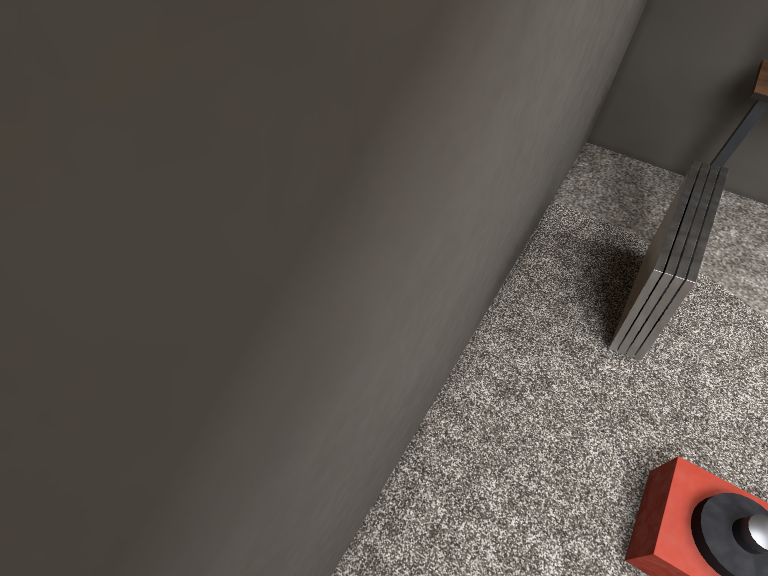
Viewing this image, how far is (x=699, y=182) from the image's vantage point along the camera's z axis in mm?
1916

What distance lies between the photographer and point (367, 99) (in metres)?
0.414

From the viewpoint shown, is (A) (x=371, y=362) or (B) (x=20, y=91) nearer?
(B) (x=20, y=91)

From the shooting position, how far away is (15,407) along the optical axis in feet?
0.801

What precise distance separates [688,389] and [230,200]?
2.296m

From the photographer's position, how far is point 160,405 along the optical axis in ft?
1.152

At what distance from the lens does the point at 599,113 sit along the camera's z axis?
283.3 centimetres

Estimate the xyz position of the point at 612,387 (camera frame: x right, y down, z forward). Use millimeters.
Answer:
(1004, 437, 2038)

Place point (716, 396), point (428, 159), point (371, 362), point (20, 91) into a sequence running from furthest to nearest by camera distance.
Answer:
point (716, 396), point (371, 362), point (428, 159), point (20, 91)

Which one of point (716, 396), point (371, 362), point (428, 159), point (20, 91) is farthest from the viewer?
point (716, 396)

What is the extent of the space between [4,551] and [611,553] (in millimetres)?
1916

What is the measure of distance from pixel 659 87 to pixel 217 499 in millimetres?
2978

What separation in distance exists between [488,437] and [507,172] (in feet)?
3.914

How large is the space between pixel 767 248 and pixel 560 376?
4.848 ft

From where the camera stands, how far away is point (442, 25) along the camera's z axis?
47.7 centimetres

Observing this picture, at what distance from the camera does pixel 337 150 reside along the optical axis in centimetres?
40.8

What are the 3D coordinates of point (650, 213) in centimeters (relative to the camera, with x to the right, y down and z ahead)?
(151.9, -42.5, 264.4)

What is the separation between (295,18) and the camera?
29.4 centimetres

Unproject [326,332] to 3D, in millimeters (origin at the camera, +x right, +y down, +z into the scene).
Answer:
(-71, 55, 576)

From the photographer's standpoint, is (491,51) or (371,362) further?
(371,362)

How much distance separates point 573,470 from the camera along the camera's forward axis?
6.025ft

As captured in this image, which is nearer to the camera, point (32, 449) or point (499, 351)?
point (32, 449)

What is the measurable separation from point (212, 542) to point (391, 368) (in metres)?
0.501
